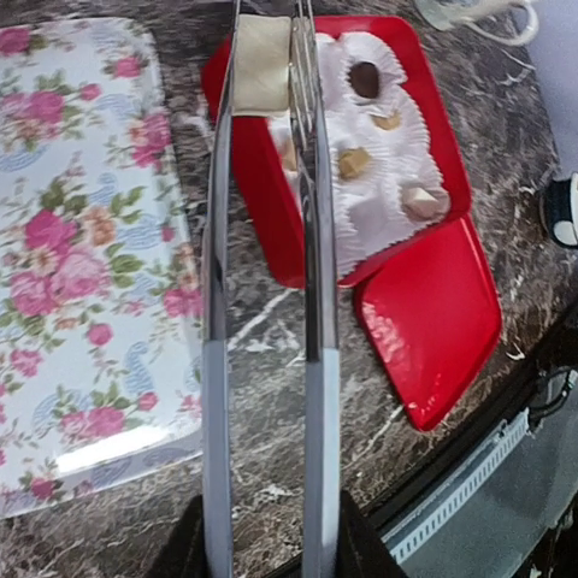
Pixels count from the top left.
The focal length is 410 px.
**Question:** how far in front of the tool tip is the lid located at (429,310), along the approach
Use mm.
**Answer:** 278 mm.

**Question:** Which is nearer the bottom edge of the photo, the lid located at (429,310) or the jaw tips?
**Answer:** The jaw tips.

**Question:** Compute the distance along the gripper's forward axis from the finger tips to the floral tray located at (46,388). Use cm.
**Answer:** 12 cm.

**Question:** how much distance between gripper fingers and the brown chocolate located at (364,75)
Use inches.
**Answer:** 13 in.

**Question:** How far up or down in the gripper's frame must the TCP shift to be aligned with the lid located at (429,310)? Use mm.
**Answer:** Down: 85 mm.

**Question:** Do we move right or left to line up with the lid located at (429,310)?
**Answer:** Right.

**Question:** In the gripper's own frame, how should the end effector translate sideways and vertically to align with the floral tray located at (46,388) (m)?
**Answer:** Left: 0.13 m, down: 0.06 m.

